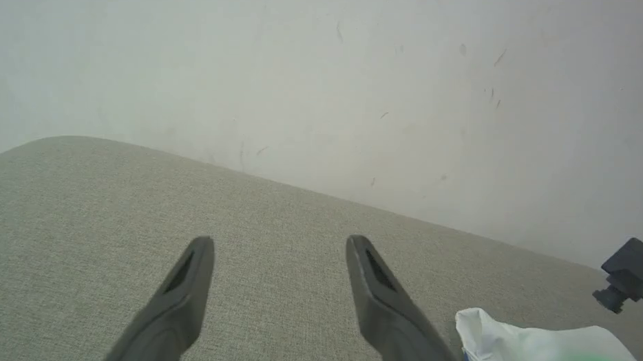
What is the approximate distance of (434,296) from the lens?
1.154ft

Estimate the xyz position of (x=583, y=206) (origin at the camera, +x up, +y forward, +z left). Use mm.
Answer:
(-53, 709, -525)

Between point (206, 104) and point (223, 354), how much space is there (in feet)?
1.713

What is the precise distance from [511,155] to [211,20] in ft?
1.943

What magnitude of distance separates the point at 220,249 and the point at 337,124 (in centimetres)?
39.4

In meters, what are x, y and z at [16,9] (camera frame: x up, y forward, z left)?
(0.315, 0.589, 0.553)

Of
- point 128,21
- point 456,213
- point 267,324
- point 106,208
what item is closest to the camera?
point 267,324

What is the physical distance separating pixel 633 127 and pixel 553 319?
1.561 feet

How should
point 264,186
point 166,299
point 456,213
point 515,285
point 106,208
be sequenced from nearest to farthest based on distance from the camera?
point 166,299 → point 106,208 → point 515,285 → point 264,186 → point 456,213

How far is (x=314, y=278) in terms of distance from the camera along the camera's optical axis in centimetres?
32.2

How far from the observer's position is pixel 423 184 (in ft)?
2.286

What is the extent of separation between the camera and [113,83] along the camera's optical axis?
63.7cm

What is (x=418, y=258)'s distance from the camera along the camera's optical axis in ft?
1.363

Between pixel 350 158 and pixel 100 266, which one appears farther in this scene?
pixel 350 158

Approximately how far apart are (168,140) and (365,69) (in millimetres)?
406

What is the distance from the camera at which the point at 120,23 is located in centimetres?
59.5

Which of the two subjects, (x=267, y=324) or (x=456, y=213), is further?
(x=456, y=213)

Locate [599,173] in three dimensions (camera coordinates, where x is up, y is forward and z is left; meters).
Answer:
(0.012, 0.682, -0.530)

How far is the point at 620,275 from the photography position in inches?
8.42

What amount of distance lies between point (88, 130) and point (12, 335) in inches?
23.44

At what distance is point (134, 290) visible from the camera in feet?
0.826

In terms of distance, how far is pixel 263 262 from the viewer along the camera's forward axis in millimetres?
323
